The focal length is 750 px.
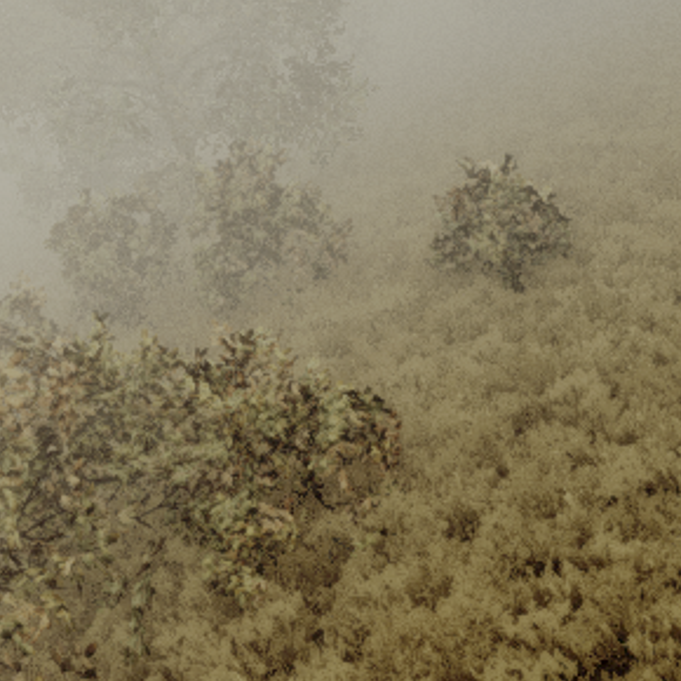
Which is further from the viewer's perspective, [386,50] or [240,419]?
[386,50]

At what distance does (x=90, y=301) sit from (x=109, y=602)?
1018 cm

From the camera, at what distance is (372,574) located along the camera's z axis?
22.2 ft

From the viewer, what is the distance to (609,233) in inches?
470

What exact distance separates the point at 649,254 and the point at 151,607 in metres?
8.22

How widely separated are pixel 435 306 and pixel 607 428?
15.5ft

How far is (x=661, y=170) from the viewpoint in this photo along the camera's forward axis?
13.8 meters

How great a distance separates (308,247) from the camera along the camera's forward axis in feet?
54.9

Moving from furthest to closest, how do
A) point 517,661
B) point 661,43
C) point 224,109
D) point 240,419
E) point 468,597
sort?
point 661,43 > point 224,109 > point 240,419 > point 468,597 > point 517,661

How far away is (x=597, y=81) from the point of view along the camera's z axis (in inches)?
895

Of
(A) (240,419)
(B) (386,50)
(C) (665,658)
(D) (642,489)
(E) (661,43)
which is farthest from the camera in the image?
(B) (386,50)

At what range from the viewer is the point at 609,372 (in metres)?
8.79

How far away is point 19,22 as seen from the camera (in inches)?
999

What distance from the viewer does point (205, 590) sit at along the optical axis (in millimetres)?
7395

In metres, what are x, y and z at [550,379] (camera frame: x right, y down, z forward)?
(2.49, 0.47, 8.69)

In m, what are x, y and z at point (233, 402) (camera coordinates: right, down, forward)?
(-0.94, 0.58, 6.80)

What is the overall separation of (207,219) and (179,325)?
2.61 metres

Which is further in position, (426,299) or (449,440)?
(426,299)

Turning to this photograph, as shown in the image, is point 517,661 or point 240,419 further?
point 240,419

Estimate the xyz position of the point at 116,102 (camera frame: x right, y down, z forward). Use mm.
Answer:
(-5476, -5825, 19187)

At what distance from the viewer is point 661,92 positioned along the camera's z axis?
61.5ft

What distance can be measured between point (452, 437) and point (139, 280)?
31.1 feet
